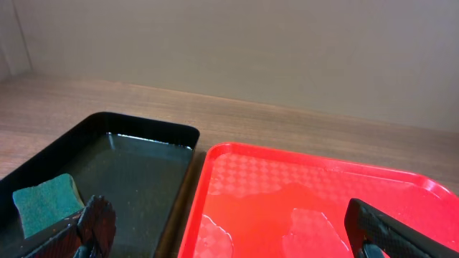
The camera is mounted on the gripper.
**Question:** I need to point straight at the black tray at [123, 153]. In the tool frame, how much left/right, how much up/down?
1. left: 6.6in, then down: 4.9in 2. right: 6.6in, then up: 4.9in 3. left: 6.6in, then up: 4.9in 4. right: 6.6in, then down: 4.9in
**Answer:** 1. left: 6.6in, then down: 4.9in

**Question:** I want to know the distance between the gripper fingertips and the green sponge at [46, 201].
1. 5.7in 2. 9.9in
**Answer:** 2. 9.9in

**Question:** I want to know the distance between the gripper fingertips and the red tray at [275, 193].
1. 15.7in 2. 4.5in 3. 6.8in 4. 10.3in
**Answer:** 4. 10.3in

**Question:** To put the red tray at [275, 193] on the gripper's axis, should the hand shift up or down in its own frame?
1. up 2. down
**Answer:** 2. down

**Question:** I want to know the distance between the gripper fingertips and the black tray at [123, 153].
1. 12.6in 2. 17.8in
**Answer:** 1. 12.6in

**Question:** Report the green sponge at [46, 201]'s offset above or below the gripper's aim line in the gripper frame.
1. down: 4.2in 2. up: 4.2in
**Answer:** 1. down: 4.2in

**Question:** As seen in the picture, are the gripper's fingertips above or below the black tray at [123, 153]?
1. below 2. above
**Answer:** 1. below

